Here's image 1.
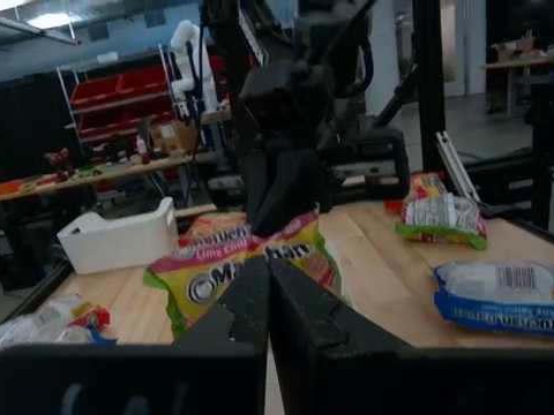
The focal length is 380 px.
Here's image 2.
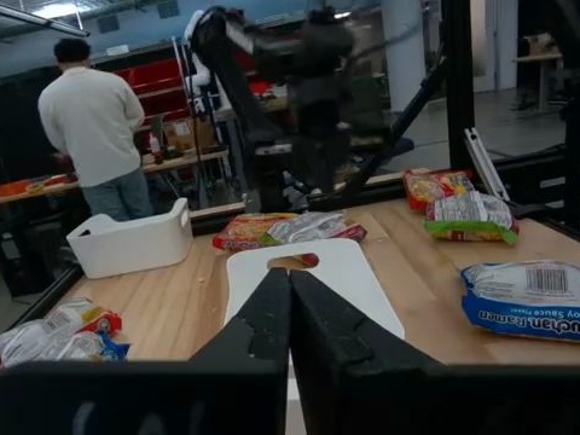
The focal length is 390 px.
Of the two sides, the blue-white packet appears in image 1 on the right.
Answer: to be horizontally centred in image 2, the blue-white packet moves left.
